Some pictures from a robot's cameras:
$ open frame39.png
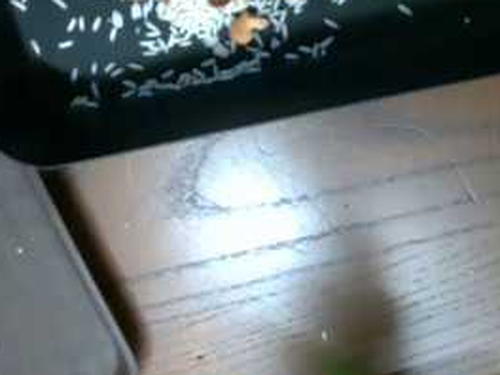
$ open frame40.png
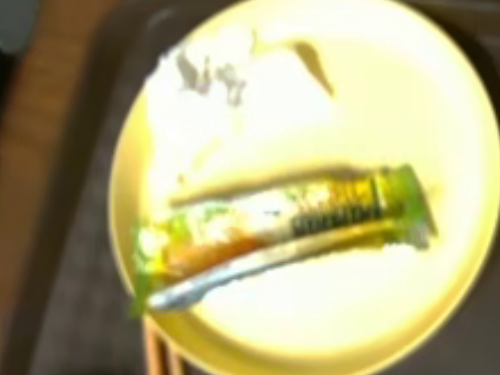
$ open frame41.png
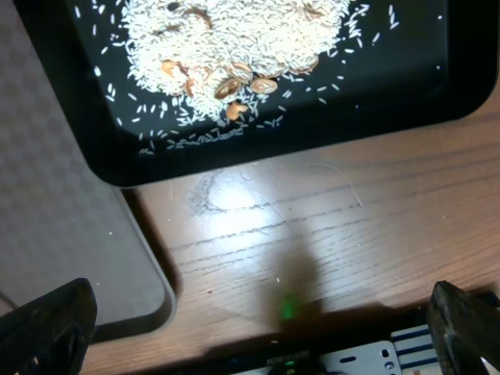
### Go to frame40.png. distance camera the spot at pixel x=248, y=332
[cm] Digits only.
33.7

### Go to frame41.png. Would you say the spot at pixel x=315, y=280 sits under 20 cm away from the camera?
No

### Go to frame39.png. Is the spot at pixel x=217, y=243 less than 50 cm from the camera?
Yes

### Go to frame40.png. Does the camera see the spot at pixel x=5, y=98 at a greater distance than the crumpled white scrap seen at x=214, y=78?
Yes

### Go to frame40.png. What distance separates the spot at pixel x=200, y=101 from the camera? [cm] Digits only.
35.9

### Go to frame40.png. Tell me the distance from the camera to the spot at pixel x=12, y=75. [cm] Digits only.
43.8

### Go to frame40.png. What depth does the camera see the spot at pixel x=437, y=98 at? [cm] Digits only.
32.3

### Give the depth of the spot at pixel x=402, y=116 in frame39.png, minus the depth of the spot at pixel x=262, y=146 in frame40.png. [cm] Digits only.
-8.7

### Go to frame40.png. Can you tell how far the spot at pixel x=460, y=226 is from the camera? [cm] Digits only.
31.0

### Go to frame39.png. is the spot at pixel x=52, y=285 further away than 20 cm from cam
Yes

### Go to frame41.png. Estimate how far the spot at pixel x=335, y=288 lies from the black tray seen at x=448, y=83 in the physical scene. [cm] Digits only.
20.2

